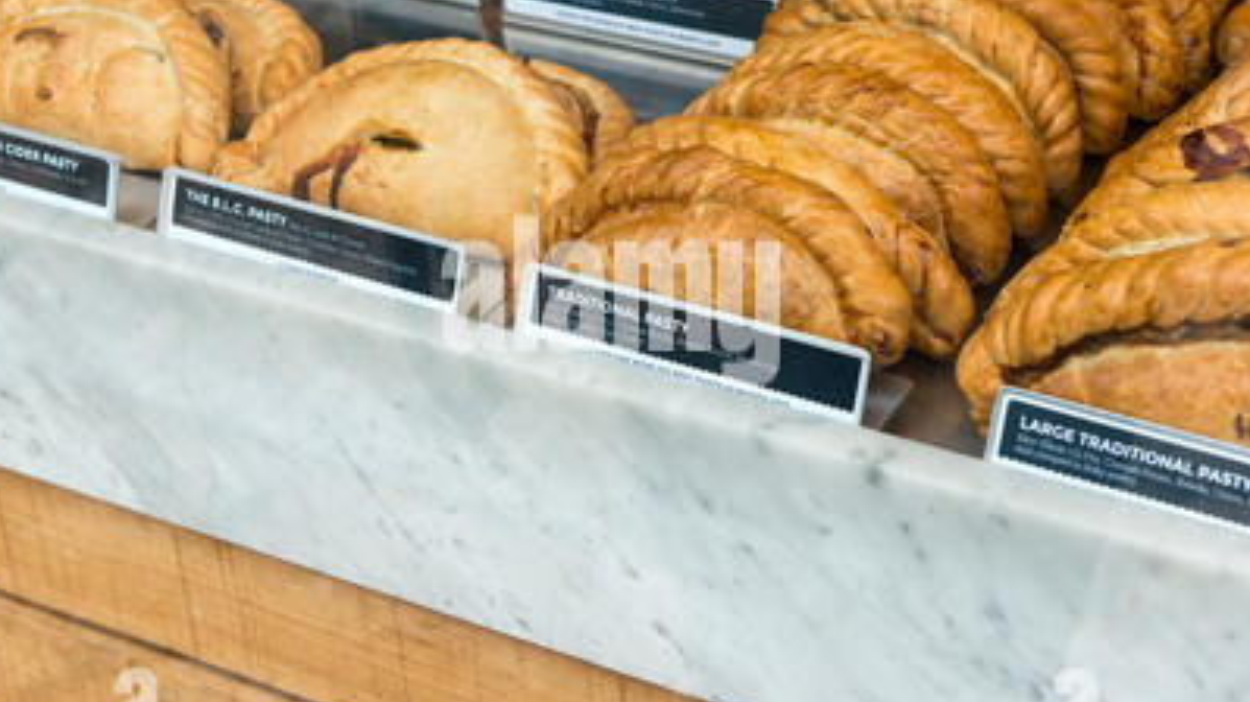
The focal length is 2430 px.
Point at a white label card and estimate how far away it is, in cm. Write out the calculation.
Pixel: (697, 343)
Endpoints: (521, 293), (866, 390)
Size in the image = √((866 − 521)² + (390 − 293)²) = 358 px
Physical size ≈ 14.9 cm
Distance = focal length × physical size ÷ size in the image = 2430 × 14.9 ÷ 358 = 101.1 cm
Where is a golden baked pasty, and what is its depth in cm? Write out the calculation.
Pixel: (421, 142)
Endpoints: (227, 148), (584, 148)
Size in the image = 584 − 227 = 357 px
Physical size ≈ 17.0 cm
Distance = focal length × physical size ÷ size in the image = 2430 × 17.0 ÷ 357 = 115.7 cm
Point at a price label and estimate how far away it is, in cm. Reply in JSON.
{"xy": [634, 4], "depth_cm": 126.7}
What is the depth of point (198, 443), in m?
1.150
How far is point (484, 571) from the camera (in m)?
1.115
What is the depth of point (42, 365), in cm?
116.8
